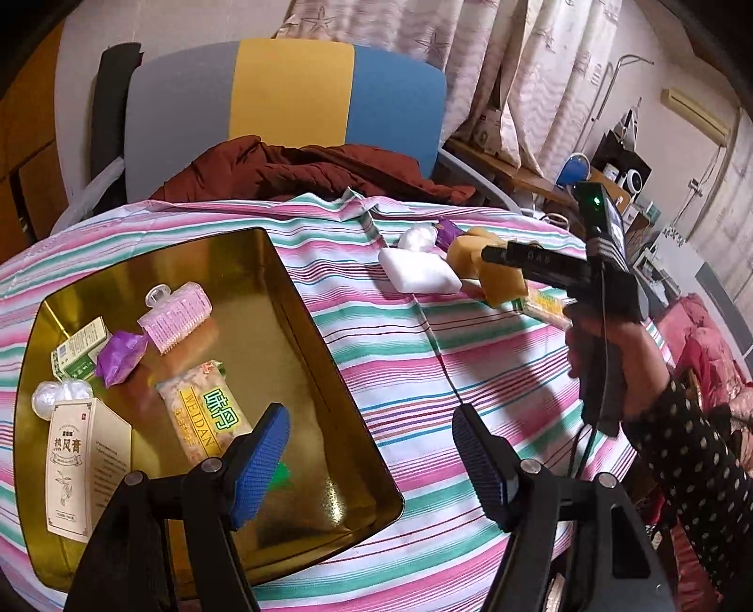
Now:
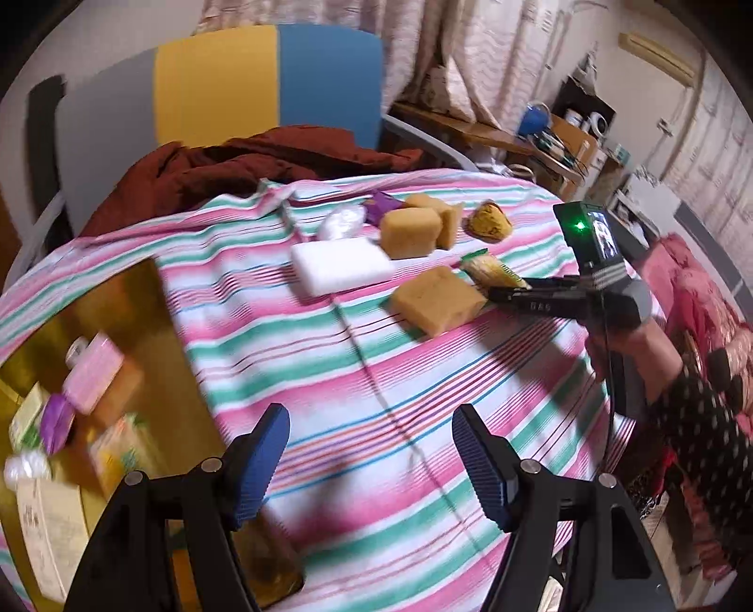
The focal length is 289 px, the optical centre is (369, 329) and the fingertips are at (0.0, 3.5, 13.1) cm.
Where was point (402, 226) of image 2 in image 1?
[469, 250]
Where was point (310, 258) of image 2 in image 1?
[398, 261]
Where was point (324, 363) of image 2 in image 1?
[405, 347]
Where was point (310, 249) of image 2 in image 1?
[396, 253]
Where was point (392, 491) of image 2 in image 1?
[444, 460]
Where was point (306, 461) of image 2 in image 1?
[387, 422]
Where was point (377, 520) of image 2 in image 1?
[423, 485]
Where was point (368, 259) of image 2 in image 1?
[442, 272]
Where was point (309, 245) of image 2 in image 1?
[395, 250]
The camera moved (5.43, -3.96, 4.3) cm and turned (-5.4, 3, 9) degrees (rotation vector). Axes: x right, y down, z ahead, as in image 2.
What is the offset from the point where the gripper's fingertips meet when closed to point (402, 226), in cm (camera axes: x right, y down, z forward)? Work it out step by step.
Match in image 1: (469, 250)
Lens distortion: too large to triangulate
Depth by eye ≈ 28.4 cm
Right of the camera ≈ 3.4 cm
Down from the camera ≈ -10.6 cm
From the fingertips = (right, down, depth) - fingertips = (3.4, -10.6, 28.4) - (0.0, 3.5, 13.1) = (3.4, -14.1, 15.3) cm
Between the fingers? no
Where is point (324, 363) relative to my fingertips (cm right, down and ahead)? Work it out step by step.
Match in image 1: (405, 347)
Lens distortion: small
Corrected for the turn = (405, 347) rotated by (5.4, -3, -9) degrees = (390, 315)
Shift in x = 390 - 324 = 66 px
Pixels from centre = 390 - 369 = 21 px
Depth = (focal length * move right - pixels from centre * move ahead) / shift = (289 * 5.43 - 21 * 4.3) / 66 = (1569.27 - 90.3) / 66 = 1478.97 / 66 = 22.4 cm
Right of the camera = (x - centre x) * depth / focal length = (324 - 369) * 22.4 / 289 = -3.5 cm
Down from the camera = (y - centre y) * depth / focal length = (363 - 329) * 22.4 / 289 = 2.6 cm
From the fingertips = (right, down, depth) - fingertips = (-3.5, 2.6, 22.4) - (0.0, 3.5, 13.1) = (-3.5, -0.9, 9.3) cm
Between the fingers? no
